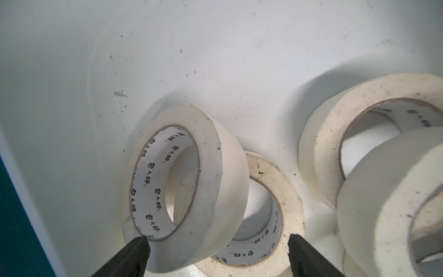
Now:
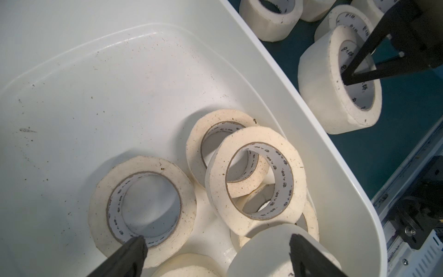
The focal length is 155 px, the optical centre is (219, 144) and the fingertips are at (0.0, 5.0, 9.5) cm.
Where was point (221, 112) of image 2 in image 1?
[396, 79]
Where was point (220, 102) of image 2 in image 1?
[374, 54]
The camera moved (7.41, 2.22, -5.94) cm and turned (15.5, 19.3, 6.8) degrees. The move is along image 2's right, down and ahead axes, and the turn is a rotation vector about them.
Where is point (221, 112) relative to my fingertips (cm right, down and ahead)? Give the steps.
Match in image 1: (396, 79)
Lens distortion: small
With the camera's turn undone = (396, 79) rotated by (-15.5, -19.3, -6.8) degrees = (296, 122)
Shift in x = 296 - 221 = 75 px
Pixels from centre = 296 - 219 = 77 px
Depth = (focal length · move right - pixels from centre · move ahead) / shift = (155 · 7.41 - 77 · (-5.94)) / 75 = (1148.55 - (-457.38)) / 75 = 1605.93 / 75 = 21.4 cm
Right of the camera ≈ 0.3 cm
Down from the camera ≈ -4.2 cm
From the fingertips = (right, down, depth) - fingertips = (0.3, -4.2, 21.4) - (0.0, 5.0, 9.5) = (0.3, -9.2, 11.9) cm
Between the fingers? no
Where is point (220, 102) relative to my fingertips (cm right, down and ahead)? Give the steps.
Match in image 1: (374, 54)
Lens distortion: small
With the camera's turn undone = (374, 54) rotated by (-15.5, -19.3, -6.8) degrees = (279, 106)
Shift in x = 279 - 220 = 59 px
Pixels from centre = 279 - 219 = 60 px
Depth = (focal length · move right - pixels from centre · move ahead) / shift = (155 · 7.41 - 60 · (-5.94)) / 59 = (1148.55 - (-356.4)) / 59 = 1504.95 / 59 = 25.5 cm
Right of the camera ≈ 0.1 cm
Down from the camera ≈ -6.5 cm
From the fingertips = (right, down, depth) - fingertips = (0.1, -6.5, 25.5) - (0.0, 5.0, 9.5) = (0.1, -11.5, 16.0) cm
Between the fingers? no
